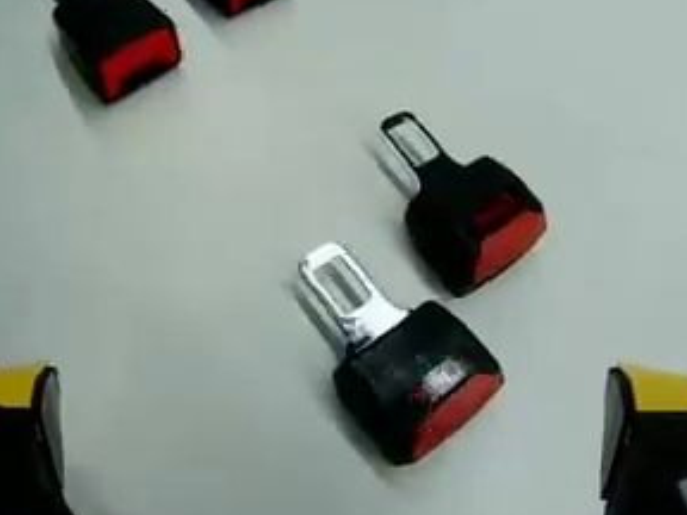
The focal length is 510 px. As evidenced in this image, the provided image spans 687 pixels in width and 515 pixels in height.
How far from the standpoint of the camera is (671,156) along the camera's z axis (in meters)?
0.30

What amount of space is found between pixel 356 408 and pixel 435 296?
0.07 m

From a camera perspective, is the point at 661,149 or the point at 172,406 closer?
the point at 172,406

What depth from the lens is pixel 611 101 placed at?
1.039ft

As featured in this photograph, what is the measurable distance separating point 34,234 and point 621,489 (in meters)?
0.23

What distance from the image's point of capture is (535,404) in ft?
0.69

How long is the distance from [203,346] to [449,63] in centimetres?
22.6

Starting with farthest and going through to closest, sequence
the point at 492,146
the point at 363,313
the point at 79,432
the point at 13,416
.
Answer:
the point at 492,146
the point at 363,313
the point at 79,432
the point at 13,416

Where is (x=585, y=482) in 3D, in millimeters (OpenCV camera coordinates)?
(110, 108, 198)

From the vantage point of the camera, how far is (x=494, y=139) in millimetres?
276

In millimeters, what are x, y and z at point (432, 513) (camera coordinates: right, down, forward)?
(37, 105, 184)

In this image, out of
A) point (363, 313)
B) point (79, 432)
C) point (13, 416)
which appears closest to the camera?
point (13, 416)

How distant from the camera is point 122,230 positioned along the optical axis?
21.2 cm

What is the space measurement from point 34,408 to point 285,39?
26.5cm

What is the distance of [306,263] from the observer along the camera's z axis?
22.2 cm

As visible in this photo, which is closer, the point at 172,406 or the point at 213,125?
the point at 172,406

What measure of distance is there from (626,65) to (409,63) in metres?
0.20

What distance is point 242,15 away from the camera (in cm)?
28.6

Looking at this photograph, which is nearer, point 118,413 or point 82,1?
point 118,413

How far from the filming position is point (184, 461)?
177 mm

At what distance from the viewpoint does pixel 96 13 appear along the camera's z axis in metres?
0.22

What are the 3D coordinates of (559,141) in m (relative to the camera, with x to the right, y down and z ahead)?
(0.134, -0.066, 0.285)

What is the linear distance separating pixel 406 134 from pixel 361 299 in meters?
0.09
